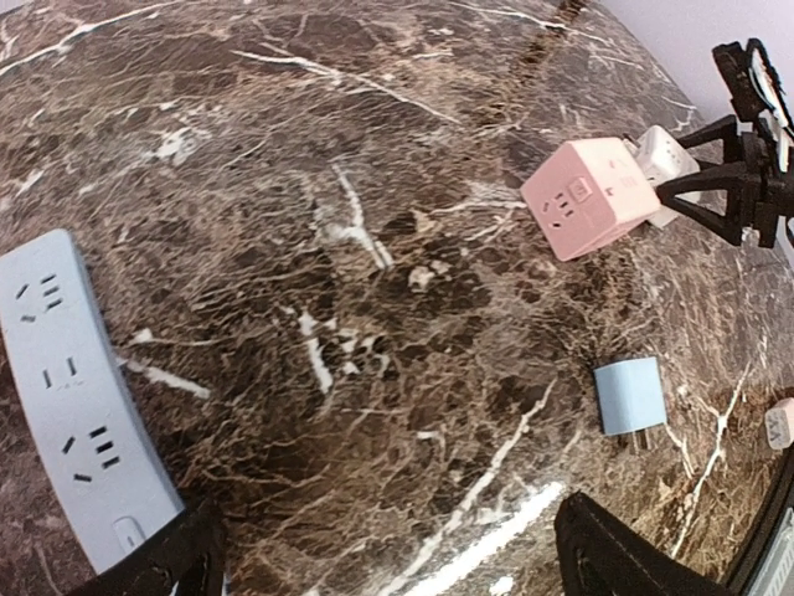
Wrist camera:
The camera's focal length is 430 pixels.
Would a robot that believes the power strip at (112, 483) is further left than the light-blue charger block at (629, 384) in this view be mistaken?
Answer:
no
Is nudging the power strip at (112, 483) to the left in the camera frame the way to close the gap between it and the gripper?
Answer:
no
If a sonar at the camera pinged, whose echo would come back last, the light-blue charger block at (629, 384) or the power strip at (112, 483)?
Answer:
the light-blue charger block
If a lamp at the camera lit two equally pale objects, which would get more light, the light-blue charger block at (629, 384) or the power strip at (112, 483)?
Answer:
the power strip
